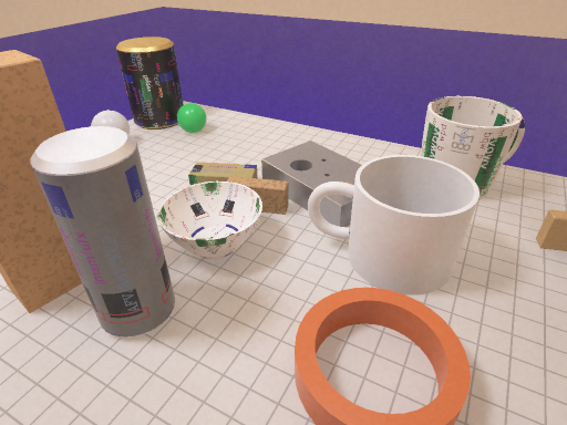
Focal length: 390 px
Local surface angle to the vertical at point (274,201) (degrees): 0
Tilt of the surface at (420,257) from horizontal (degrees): 89
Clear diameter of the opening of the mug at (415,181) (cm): 8.1
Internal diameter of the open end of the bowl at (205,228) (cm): 8.2
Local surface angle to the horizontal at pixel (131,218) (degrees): 90
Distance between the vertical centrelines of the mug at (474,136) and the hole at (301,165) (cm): 16.7
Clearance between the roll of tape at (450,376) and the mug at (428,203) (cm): 2.2
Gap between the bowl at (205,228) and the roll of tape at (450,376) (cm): 8.1
